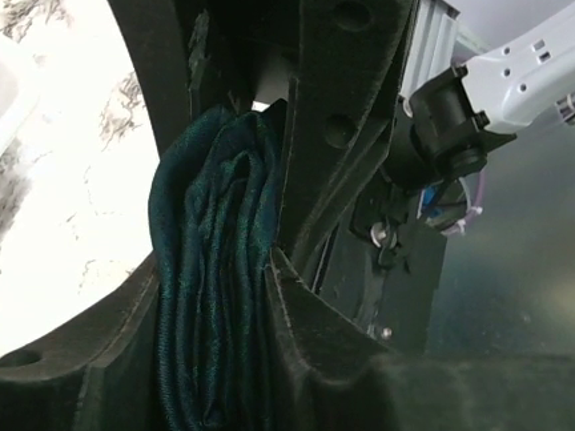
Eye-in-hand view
Q1. How far apart are the point at 386,160 and the point at 300,218 in real space, point to point in inches?
A1. 16.9 in

Q2. depth of the point at 511,79
(Unit: inches)
A2. 16.8 in

Q3. The point at 113,240 closer than 11 in to the lens? Reply YES or NO.
A3. NO

